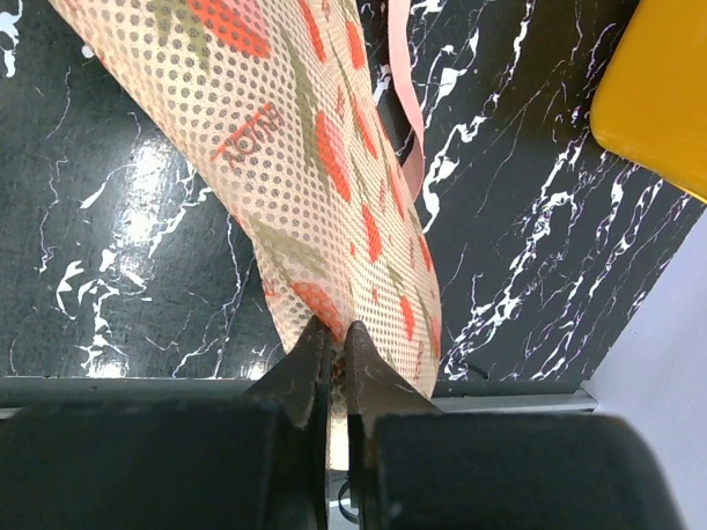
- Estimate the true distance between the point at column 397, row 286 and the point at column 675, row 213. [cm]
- About 47.1 cm
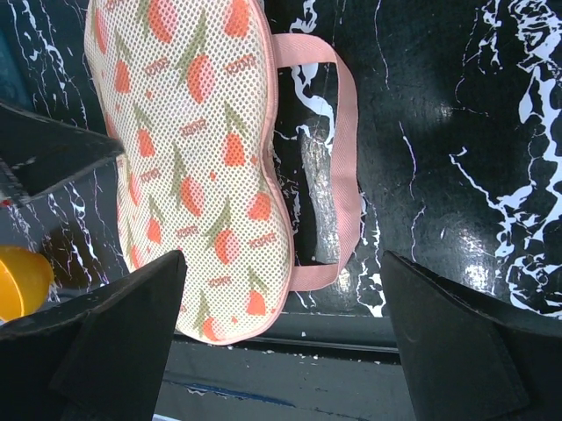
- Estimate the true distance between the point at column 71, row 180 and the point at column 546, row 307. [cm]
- About 34.4 cm
